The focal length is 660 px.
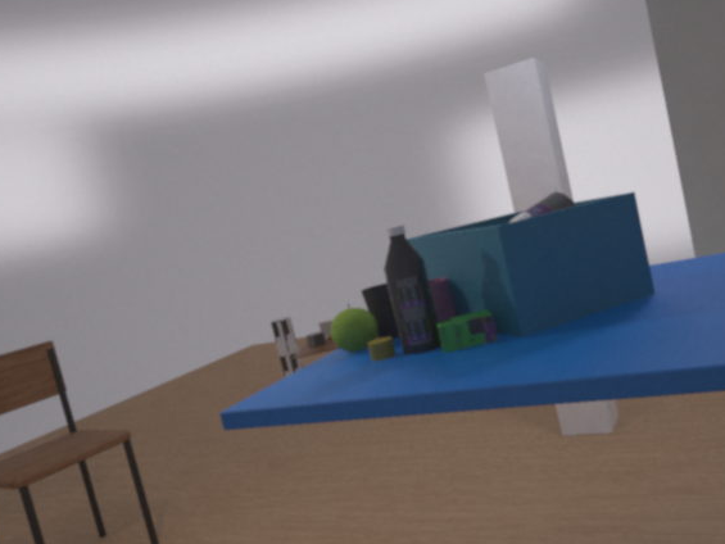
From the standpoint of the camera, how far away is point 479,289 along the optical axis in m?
1.06

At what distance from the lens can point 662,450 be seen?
7.406 feet

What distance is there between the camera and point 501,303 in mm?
999

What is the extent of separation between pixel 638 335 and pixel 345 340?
0.51m

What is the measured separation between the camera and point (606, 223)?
1011 mm

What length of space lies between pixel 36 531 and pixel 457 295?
1882 millimetres

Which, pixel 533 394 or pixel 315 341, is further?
pixel 315 341

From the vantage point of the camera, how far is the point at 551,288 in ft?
3.21

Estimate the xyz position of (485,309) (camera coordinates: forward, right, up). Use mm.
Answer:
(1039, 198, -61)

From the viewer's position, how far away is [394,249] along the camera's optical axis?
3.408ft

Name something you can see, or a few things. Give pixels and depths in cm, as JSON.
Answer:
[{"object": "bottle", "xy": [411, 295], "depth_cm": 102.7}, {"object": "cylinder", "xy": [381, 349], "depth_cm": 105.6}, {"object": "box", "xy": [466, 331], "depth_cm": 99.0}]

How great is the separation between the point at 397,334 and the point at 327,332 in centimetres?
23.8

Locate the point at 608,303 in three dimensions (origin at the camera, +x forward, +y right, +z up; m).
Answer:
(1.012, 0.390, -0.050)

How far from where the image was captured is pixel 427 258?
4.016ft

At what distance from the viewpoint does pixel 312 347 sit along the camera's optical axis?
133.5cm

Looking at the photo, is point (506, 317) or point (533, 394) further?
point (506, 317)

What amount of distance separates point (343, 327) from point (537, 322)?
34.7 centimetres
